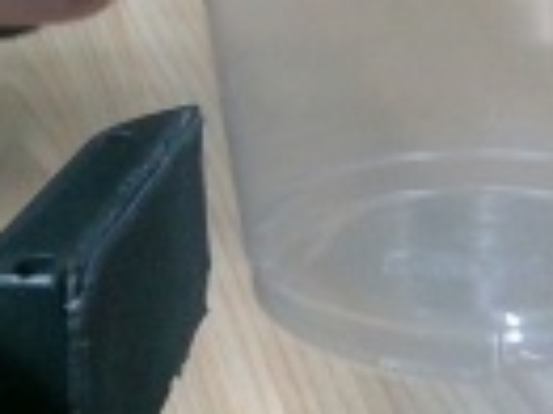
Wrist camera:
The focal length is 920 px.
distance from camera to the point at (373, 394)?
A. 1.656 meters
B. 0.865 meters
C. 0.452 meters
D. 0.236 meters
D
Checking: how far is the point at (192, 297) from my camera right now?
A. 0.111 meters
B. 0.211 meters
A
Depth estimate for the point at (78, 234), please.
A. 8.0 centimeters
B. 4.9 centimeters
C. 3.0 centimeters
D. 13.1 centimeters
A
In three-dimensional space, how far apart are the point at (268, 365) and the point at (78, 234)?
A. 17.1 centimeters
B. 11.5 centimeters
A
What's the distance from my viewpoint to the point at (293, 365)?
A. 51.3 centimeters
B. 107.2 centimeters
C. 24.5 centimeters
C
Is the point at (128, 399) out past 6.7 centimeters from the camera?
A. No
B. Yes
B
